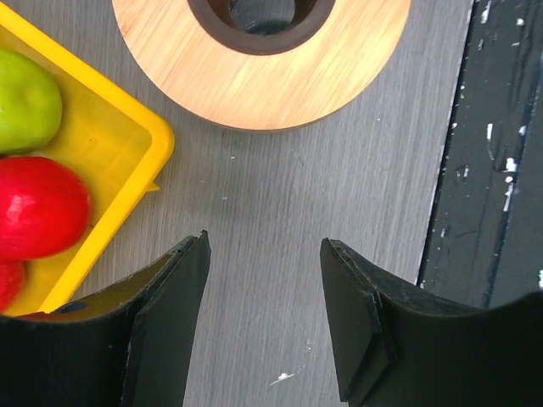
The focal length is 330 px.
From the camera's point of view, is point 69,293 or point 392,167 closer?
point 69,293

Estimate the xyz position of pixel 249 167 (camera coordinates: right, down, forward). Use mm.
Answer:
(-19, -31, 278)

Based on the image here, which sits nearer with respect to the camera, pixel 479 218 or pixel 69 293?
pixel 69 293

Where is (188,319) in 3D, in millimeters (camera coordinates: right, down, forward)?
(-30, 41, 120)

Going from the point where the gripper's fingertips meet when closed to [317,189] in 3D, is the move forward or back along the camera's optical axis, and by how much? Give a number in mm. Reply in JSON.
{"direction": "forward", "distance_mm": 130}

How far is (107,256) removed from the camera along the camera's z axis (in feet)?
0.938

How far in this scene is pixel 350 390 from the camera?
0.103 metres

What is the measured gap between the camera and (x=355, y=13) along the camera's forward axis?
13.0 centimetres

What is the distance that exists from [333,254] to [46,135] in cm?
23.1

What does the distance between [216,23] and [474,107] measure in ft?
0.773

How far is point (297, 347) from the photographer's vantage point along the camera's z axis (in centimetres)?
29.2

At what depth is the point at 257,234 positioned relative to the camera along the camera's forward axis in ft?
0.929

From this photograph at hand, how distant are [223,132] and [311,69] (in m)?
0.154

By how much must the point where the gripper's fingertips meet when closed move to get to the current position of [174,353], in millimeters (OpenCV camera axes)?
(-27, 27, -48)

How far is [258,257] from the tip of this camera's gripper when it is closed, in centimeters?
13.9

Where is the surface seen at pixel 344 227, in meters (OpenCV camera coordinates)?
(0.061, 0.019, 0.282)

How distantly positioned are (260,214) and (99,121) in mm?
153

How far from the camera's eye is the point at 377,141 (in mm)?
275

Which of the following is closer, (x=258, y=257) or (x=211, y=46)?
(x=211, y=46)

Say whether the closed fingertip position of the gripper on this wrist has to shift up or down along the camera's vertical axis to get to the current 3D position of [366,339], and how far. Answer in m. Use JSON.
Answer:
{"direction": "down", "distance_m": 0.017}

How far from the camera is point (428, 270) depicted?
0.934ft

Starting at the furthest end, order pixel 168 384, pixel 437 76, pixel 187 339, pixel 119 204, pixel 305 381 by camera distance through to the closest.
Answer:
pixel 305 381 > pixel 437 76 > pixel 119 204 > pixel 187 339 > pixel 168 384

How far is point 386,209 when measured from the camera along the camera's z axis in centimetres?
28.0

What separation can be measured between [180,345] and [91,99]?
0.241m

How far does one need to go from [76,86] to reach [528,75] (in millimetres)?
368

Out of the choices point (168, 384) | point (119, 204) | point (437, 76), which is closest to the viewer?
point (168, 384)

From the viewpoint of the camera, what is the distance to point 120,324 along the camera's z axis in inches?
2.52
